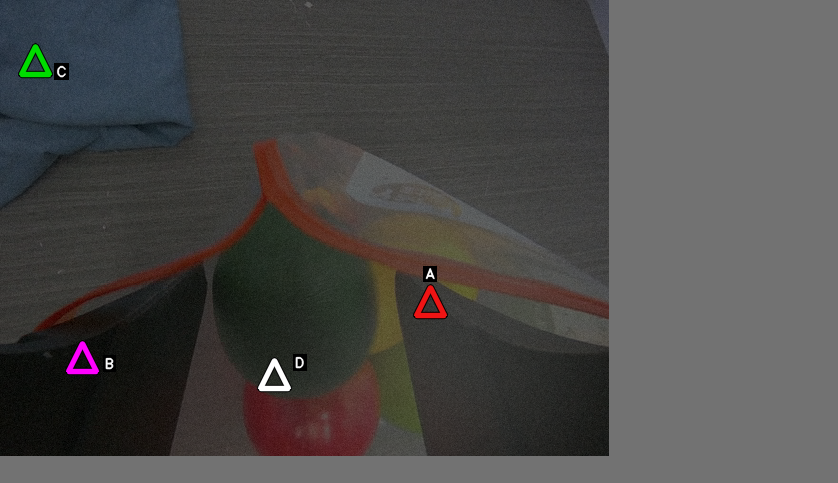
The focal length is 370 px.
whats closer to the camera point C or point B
Point B
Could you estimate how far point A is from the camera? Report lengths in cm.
10.8cm
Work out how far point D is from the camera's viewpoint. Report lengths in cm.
13.1cm
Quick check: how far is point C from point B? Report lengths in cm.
29.9cm
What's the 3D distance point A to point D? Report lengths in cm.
6.1cm
